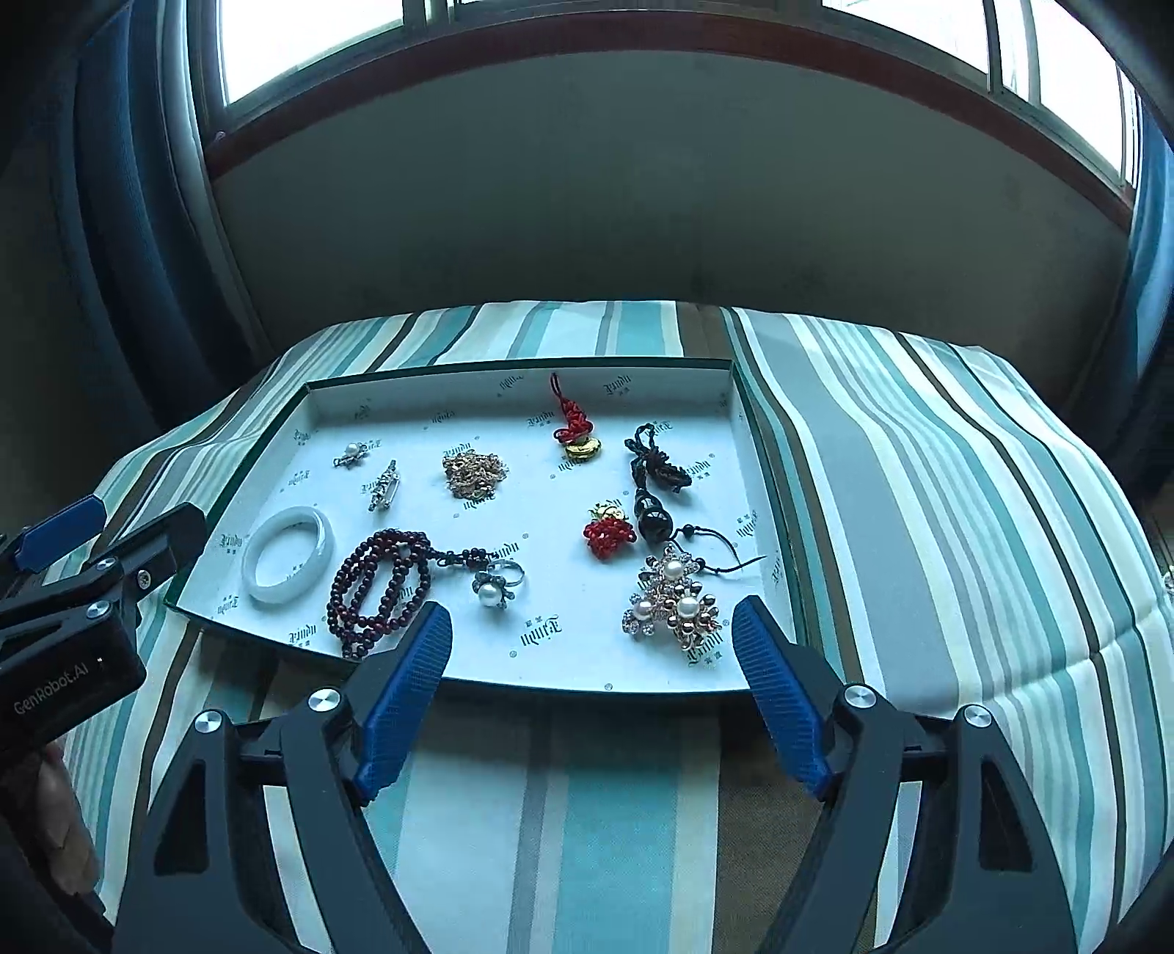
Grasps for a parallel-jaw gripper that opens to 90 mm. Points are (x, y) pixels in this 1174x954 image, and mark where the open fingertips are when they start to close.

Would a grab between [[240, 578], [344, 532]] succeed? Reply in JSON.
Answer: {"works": true}

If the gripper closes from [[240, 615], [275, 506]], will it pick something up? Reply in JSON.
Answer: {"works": false, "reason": "slips"}

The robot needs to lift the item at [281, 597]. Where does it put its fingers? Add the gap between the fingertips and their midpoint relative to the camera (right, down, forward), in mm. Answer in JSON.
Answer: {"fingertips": [[242, 606], [337, 508]], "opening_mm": 90, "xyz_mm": [-184, 39, 227]}

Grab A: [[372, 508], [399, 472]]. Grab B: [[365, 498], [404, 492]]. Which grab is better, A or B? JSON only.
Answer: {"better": "B", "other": "too_narrow"}

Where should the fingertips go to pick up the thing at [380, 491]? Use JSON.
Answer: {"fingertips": [[365, 492], [409, 487]]}

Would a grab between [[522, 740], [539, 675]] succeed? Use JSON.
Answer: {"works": true}

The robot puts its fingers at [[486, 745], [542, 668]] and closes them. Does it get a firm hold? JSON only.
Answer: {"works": true}

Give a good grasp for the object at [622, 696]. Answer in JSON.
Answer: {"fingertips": [[583, 743], [589, 682]]}

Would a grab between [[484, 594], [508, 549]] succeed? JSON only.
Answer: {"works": false, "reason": "finger_hits_object"}

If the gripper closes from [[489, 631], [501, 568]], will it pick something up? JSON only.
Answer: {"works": true}

